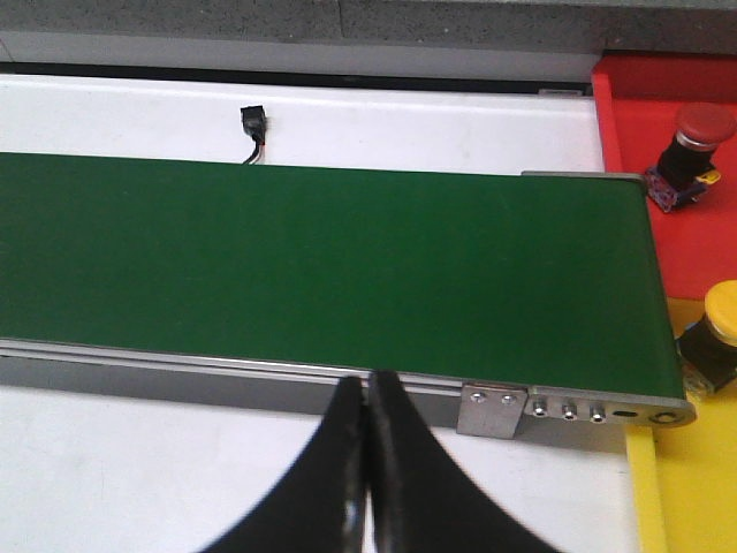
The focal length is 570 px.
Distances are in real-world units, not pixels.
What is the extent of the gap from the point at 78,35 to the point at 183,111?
0.13 meters

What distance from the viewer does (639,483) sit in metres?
0.30

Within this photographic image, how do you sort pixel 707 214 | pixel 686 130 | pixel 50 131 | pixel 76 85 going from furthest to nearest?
pixel 76 85, pixel 50 131, pixel 707 214, pixel 686 130

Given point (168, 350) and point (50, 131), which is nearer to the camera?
point (168, 350)

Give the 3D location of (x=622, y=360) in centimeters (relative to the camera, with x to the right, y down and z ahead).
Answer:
(13.3, 5.0, 29.5)

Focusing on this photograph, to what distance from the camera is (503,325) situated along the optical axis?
1.022ft

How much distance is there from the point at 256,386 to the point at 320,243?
0.308ft

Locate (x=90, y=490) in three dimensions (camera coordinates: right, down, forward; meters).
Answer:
(-0.166, 0.137, 0.345)

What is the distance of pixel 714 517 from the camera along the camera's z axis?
308 millimetres

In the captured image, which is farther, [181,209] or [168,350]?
[181,209]

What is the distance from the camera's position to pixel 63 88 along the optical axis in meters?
0.58

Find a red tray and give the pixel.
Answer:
(667, 115)

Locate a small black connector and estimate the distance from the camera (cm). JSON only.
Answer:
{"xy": [255, 120], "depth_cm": 51.3}

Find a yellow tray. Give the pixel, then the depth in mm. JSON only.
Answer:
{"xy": [679, 483], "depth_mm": 320}

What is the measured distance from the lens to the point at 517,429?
0.35 metres

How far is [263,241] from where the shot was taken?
357 millimetres

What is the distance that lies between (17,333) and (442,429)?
10.10 inches

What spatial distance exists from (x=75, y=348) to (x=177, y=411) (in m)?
0.08

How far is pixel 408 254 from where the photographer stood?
34.4 centimetres

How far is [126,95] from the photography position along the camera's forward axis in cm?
56.8
